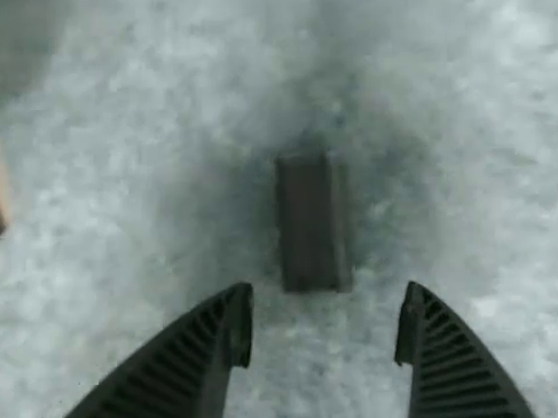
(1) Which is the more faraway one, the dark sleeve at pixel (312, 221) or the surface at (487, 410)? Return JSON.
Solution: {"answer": "dark sleeve at pixel (312, 221)"}
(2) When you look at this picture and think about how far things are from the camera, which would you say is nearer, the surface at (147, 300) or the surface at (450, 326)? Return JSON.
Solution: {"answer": "surface at (450, 326)"}
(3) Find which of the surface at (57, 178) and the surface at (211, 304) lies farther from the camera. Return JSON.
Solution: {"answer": "surface at (57, 178)"}
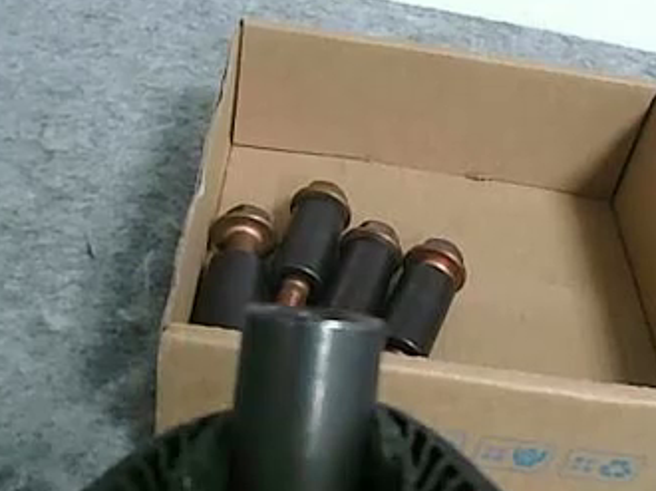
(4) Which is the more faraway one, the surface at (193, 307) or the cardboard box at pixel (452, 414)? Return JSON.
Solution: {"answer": "surface at (193, 307)"}
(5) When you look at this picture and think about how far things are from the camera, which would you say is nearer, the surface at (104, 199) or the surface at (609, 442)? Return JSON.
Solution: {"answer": "surface at (609, 442)"}
